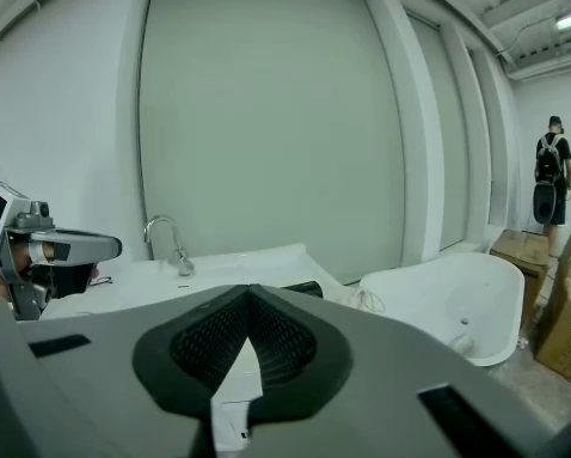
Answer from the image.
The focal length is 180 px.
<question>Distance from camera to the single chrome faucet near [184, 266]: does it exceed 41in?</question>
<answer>No.</answer>
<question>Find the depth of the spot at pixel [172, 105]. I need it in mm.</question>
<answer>Around 620mm.</answer>
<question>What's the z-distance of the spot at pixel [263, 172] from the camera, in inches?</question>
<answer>Around 32.5in.</answer>
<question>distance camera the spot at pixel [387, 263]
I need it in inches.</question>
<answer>Around 47.8in.</answer>
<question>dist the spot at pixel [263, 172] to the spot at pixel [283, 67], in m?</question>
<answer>Around 0.588m.</answer>
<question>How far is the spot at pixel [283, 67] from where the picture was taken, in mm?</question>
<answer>Around 719mm.</answer>
